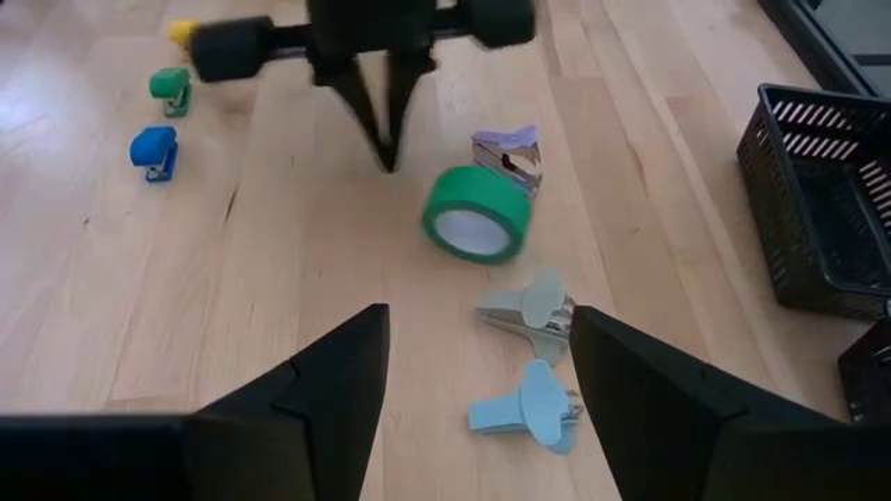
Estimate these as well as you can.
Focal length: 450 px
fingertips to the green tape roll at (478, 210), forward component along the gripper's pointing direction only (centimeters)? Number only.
14.4

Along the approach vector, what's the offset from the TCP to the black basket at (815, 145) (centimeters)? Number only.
24.0

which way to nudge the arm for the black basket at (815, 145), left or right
right

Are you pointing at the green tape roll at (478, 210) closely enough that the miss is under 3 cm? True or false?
true

